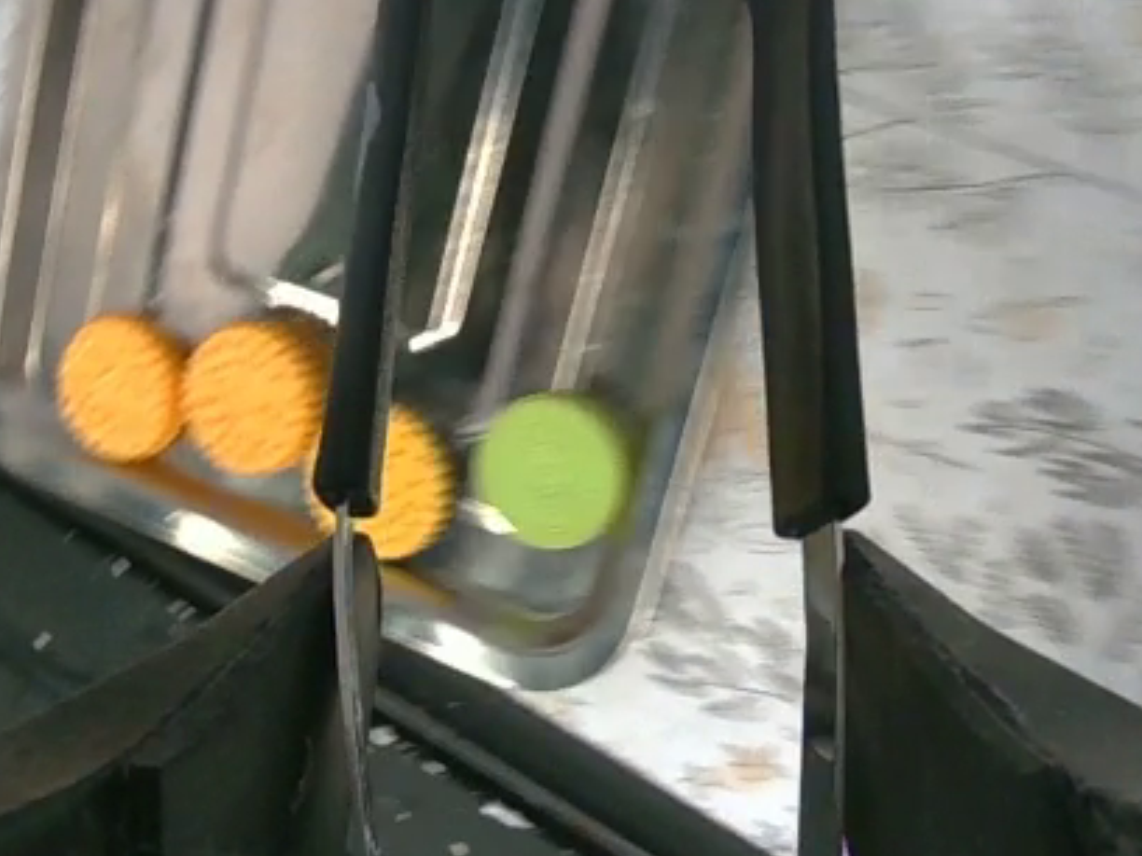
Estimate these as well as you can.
> What would you say the width of the flat green disc near (555,468) is (centimetres)? Just the number.
5.0
> Compute the depth of the rectangular steel tray near (552,82) in camera coordinates. Use centimetres. Just the number.
34.5
> Tell me the distance from the viewpoint to the flat green disc near (555,468). Use centimetres. Just the number.
35.1
